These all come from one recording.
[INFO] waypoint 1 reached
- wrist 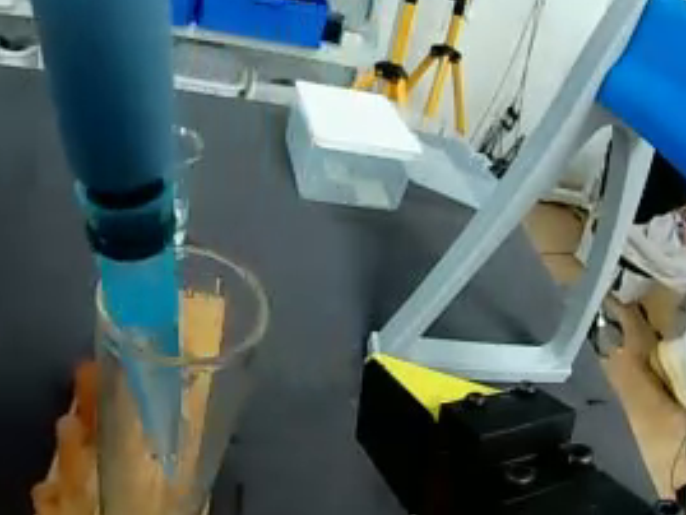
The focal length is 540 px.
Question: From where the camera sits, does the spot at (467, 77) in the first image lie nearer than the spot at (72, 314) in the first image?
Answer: Nope.

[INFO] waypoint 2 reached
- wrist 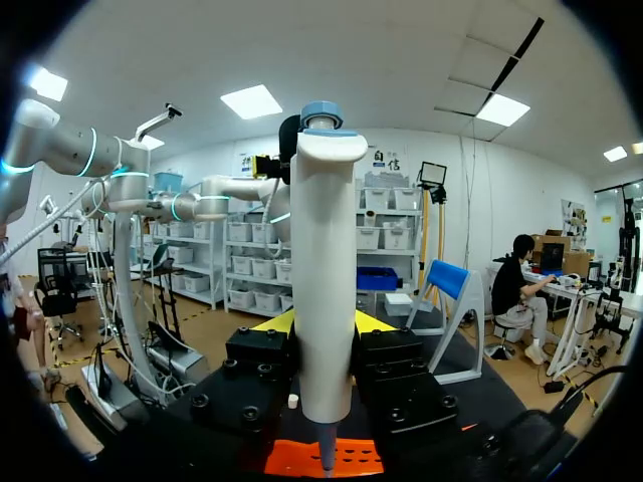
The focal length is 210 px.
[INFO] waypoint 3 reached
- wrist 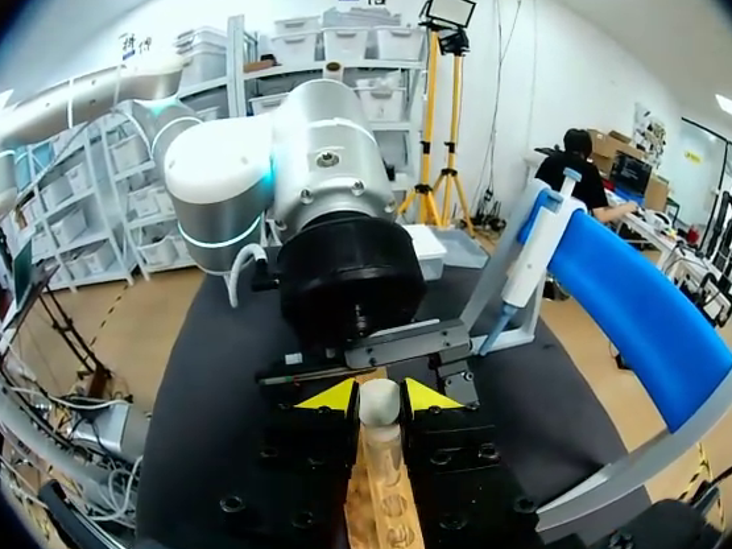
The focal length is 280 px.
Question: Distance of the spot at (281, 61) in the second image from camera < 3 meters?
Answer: Yep.

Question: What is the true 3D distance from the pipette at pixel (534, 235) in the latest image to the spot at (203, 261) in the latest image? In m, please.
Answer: ~0.34 meters.

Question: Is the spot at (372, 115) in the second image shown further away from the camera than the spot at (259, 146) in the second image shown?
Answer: Nope.

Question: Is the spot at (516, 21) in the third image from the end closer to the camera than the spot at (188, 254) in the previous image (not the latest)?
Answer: Yep.

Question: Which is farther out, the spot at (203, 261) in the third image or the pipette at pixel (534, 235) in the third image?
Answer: The spot at (203, 261) in the third image.

